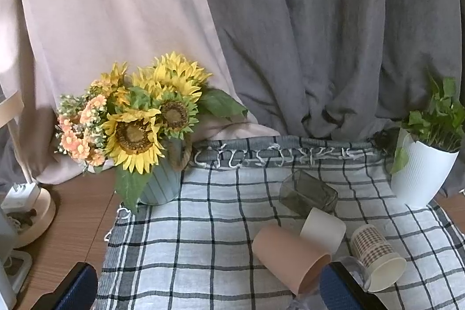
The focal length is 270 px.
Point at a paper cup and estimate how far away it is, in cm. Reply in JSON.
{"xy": [296, 261], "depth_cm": 33.6}
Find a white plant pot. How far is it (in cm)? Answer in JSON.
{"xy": [418, 181], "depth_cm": 41.7}
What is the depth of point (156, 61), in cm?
49.6
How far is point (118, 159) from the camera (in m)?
0.376
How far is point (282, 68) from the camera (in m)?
0.472
